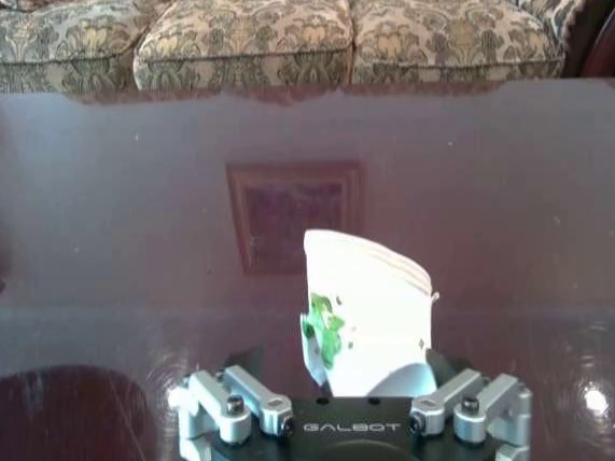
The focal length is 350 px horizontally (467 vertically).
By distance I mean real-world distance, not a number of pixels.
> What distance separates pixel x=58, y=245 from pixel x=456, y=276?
Around 38.6 cm.
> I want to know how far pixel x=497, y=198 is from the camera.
I'd estimate 37.1 cm.
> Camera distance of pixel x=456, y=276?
That's 30.7 cm.
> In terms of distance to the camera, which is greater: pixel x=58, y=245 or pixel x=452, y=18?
It's pixel x=452, y=18.
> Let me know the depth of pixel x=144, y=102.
Around 54.5 cm.
